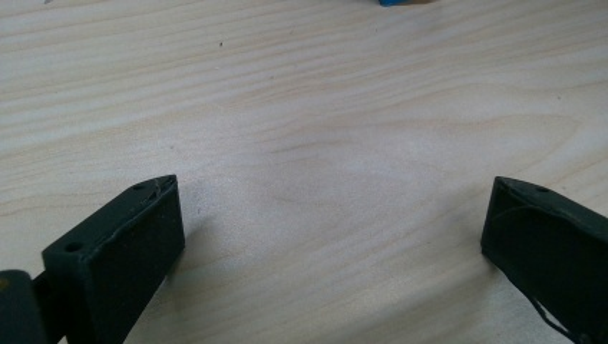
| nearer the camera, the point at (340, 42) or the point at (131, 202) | the point at (131, 202) |
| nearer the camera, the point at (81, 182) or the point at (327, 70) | the point at (81, 182) |
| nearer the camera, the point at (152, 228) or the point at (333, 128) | the point at (152, 228) |
